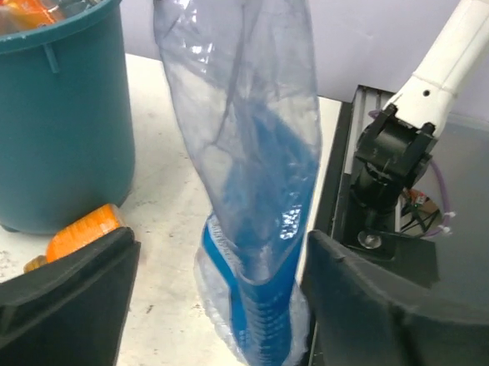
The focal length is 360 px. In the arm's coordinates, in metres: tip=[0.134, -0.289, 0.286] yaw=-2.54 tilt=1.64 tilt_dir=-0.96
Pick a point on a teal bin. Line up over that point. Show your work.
Teal bin: pixel (11, 102)
Where the gripper would land: below the picture
Gap right in the picture: about -0.182 m
Gap up in the picture: about 0.172 m
Picture right, in the arm's axes = (cos(yaw), sin(yaw)) = (cos(-2.54), sin(-2.54)) = (-0.824, -0.566)
Picture up, in the arm's axes = (-sin(yaw), cos(yaw)) = (0.566, -0.824)
Move = gap right * picture right + gap up * picture up = -0.182 * (-0.824, -0.566) + 0.172 * (0.566, -0.824) = (0.247, -0.039) m
New position = tip + move = (0.134, -0.289) + (0.247, -0.039) = (0.381, -0.328) m
Distance to move = sqrt(0.247^2 + (-0.039)^2) = 0.250 m
Lined up to begin with (within 0.02 m)? 0.250 >= 0.02, so no
